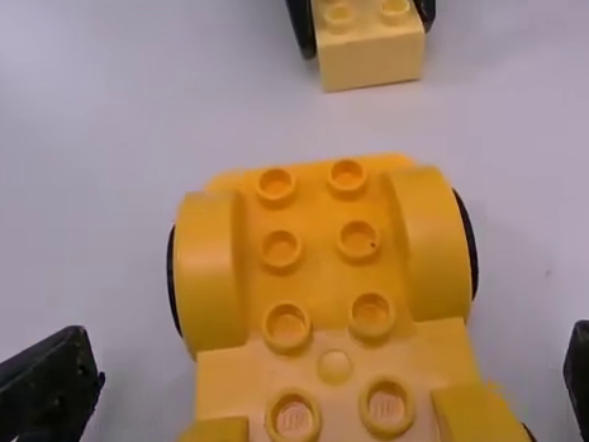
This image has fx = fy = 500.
How would you describe where the block at column 370, row 57 is, relative to the fingers, on all three gripper axes in inches? Just the number. Positive means right and down and forward. 0.5, -1.5, 3.1
